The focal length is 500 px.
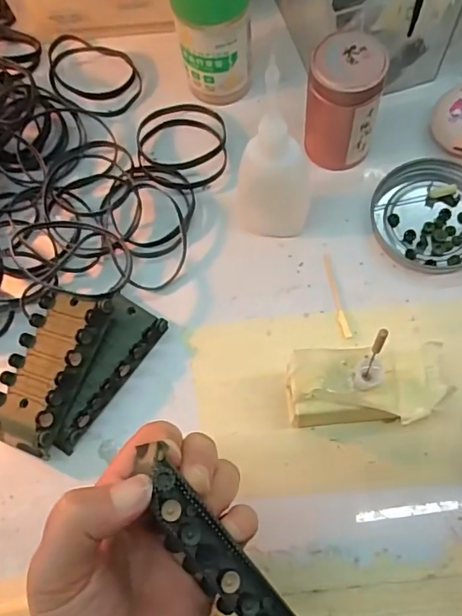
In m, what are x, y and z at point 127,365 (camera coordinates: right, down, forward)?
(-0.061, 0.035, 0.300)

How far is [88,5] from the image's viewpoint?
406mm

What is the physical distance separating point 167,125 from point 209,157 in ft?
0.132

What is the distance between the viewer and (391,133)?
37.0 cm

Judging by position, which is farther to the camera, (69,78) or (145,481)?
(69,78)

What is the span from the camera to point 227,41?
0.353m

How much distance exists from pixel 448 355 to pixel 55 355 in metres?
0.233

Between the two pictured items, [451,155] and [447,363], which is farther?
[451,155]

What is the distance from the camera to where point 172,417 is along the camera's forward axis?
0.966 ft

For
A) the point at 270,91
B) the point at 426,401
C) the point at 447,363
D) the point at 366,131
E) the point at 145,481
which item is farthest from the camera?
the point at 270,91

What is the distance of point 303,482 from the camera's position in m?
0.271

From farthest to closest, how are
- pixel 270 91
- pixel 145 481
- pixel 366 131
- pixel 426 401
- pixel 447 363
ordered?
pixel 270 91
pixel 366 131
pixel 447 363
pixel 426 401
pixel 145 481

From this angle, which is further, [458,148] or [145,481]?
[458,148]

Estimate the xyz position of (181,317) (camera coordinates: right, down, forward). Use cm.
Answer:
(-3.1, 0.8, 32.3)

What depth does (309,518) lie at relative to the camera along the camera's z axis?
262 mm

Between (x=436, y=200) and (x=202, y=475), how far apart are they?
25.1 centimetres

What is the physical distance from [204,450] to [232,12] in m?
0.270

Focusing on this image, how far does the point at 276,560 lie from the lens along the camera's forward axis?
0.254m

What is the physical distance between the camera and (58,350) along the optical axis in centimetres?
29.9

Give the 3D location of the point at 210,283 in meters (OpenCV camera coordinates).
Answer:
(-0.013, -0.014, 0.333)

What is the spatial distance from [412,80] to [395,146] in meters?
0.053

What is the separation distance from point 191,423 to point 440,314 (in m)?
0.166

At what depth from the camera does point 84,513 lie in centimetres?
17.0
